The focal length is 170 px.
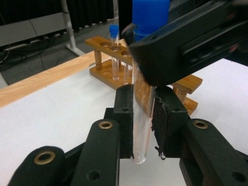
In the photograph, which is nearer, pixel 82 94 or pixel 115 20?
pixel 82 94

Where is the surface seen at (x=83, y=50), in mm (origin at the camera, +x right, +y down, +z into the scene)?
(-452, -479, 1882)

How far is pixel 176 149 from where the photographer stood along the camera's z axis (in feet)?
0.26

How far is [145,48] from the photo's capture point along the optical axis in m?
0.07

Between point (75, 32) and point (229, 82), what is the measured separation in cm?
220.3

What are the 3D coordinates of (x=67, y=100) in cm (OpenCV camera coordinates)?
(-11.4, 1.5, 34.0)

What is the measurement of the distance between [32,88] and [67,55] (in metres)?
1.49

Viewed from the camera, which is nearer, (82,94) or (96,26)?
(82,94)

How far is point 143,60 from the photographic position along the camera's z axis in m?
0.07

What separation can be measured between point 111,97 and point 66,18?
5.101 ft

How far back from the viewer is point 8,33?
1403 millimetres

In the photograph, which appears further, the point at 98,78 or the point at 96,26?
the point at 96,26

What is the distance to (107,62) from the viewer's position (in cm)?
42.0

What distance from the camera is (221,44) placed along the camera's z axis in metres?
0.07

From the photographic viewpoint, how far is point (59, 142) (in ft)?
0.87

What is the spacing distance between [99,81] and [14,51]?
6.264ft

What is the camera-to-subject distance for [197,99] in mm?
336
